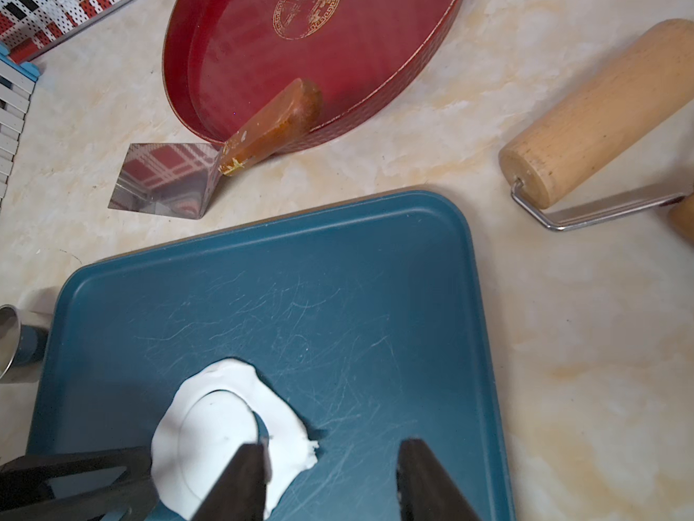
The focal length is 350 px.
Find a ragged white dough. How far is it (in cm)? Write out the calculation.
Location: (203, 429)
Edge pixels: (172, 509), (275, 394)
Apparent size = √((275 - 172)² + (509 - 394)²) = 154 px
Real size ≈ 10.2 cm
Distance = focal length × real size / apparent size = 350 × 10.2 / 154 = 23.2 cm
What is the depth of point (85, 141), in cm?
42.6
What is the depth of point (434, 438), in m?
0.190
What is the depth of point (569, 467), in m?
0.169
